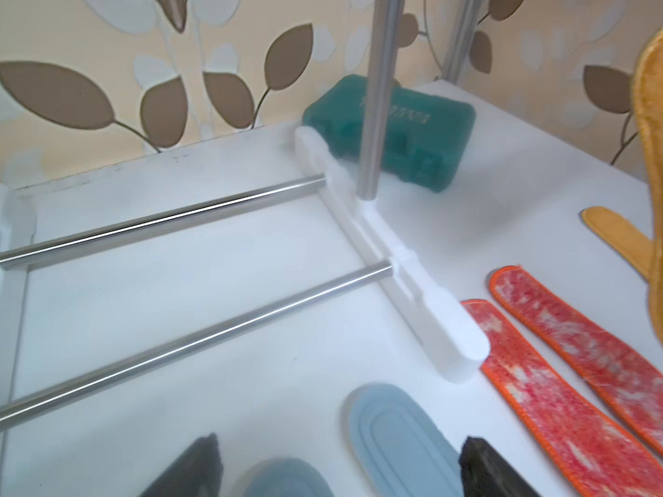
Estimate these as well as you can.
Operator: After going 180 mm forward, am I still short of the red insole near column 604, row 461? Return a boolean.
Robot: false
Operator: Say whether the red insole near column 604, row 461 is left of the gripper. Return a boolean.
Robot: false
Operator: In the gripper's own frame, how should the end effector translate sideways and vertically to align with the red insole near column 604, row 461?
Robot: right 208 mm; down 144 mm
